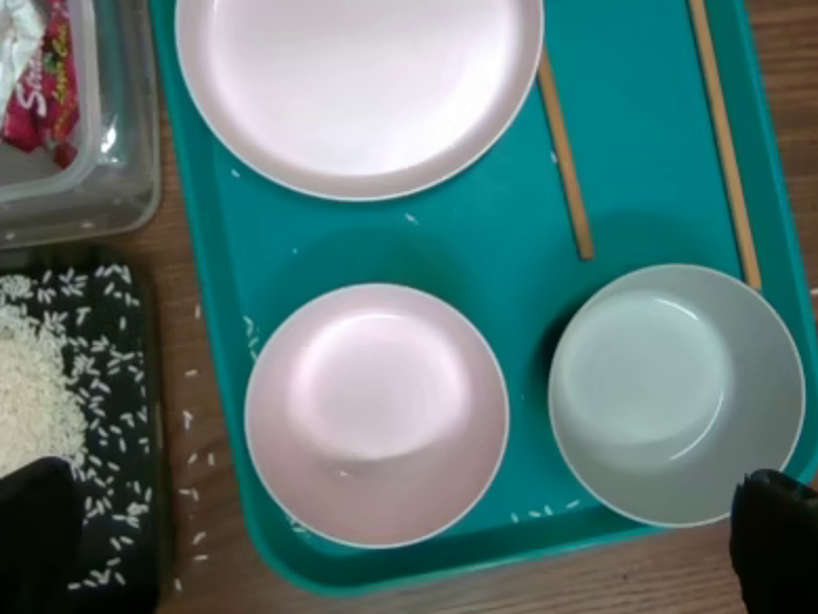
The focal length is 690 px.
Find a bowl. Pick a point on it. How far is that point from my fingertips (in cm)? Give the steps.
Where the fingertips would meet: pixel (402, 498), depth ≈ 9.5 cm
Bowl: pixel (377, 408), depth ≈ 34.5 cm
Forward = object depth - fingertip depth = 34.5 - 9.5 = 25.0 cm
Right of the fingertips ≈ -1.5 cm
Down from the fingertips ≈ 4.3 cm
Distance = √(forward² + right² + down²) = √(25.0² + (-1.5)² + 4.3²) = 25.4 cm
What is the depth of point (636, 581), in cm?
35.9
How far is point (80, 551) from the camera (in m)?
0.342
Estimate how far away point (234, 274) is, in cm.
36.0
